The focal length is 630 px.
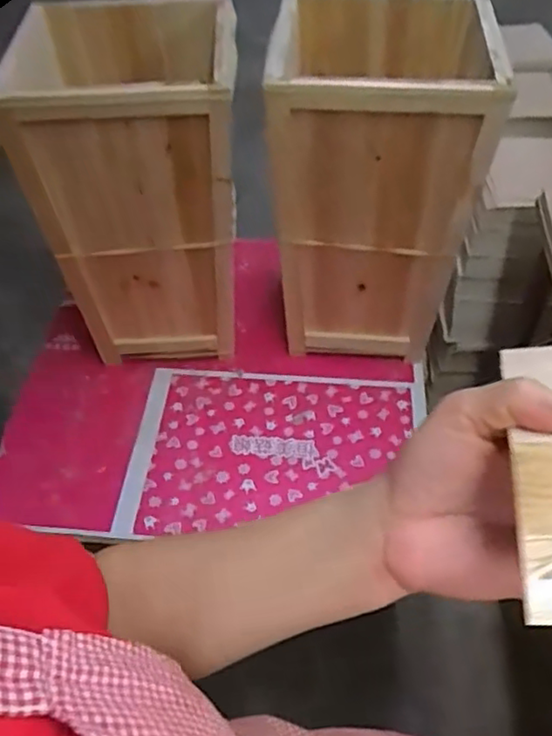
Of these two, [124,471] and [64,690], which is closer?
[64,690]

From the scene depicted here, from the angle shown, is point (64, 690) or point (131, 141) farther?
point (131, 141)

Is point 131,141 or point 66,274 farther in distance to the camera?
point 66,274

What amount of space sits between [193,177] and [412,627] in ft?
2.717

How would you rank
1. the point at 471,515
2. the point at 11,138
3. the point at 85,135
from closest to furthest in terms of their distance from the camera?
1. the point at 471,515
2. the point at 11,138
3. the point at 85,135

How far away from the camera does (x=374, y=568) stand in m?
0.306

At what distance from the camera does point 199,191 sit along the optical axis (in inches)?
30.74

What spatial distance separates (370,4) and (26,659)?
2.459ft

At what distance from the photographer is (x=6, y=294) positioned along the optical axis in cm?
174.0

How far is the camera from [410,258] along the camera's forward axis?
0.801 meters

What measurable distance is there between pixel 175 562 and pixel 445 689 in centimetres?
92.4

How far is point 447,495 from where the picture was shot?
297 mm

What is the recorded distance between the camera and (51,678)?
239mm

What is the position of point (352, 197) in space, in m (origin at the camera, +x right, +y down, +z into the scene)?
(0.096, -0.214, 0.788)

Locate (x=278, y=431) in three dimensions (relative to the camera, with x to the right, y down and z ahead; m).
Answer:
(0.004, 0.091, 0.907)

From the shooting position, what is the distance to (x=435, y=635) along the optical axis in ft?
3.586

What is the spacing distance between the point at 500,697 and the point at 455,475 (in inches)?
38.33

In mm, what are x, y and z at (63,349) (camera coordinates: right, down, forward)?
(-341, -30, 1008)

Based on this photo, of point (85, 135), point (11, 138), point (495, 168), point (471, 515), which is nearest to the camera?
point (471, 515)

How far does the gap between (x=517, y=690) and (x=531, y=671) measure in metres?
0.041

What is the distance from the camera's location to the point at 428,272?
2.691ft

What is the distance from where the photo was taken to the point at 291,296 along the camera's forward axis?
90.7cm

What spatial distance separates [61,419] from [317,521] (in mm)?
693
